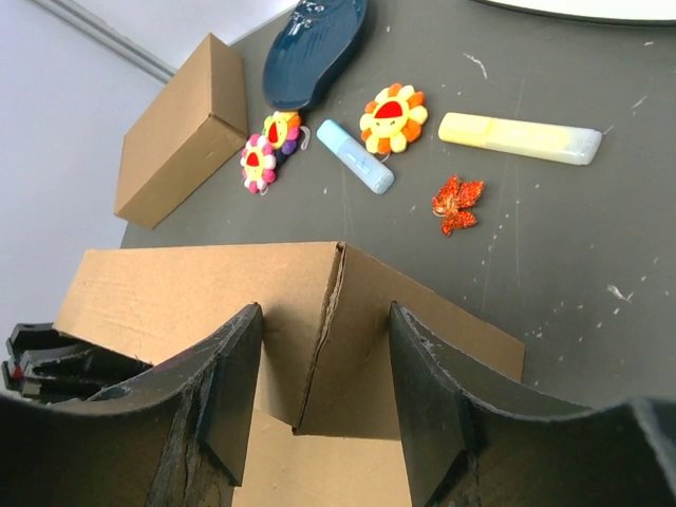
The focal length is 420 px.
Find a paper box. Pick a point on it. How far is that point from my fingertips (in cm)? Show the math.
Where the fingertips would meet: pixel (327, 313), depth ≈ 14.9 cm
Paper box: pixel (144, 303), depth ≈ 21.7 cm
Ahead = object depth - fingertip depth = 21.7 - 14.9 = 6.8 cm
Right of the fingertips ≈ -9.9 cm
Down from the fingertips ≈ 0.4 cm
Distance = √(ahead² + right² + down²) = √(6.8² + (-9.9)² + 0.4²) = 12.0 cm
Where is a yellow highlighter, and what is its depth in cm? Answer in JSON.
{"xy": [568, 145], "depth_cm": 26.3}
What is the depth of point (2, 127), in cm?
67.2
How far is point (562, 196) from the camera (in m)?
0.268
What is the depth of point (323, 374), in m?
0.131
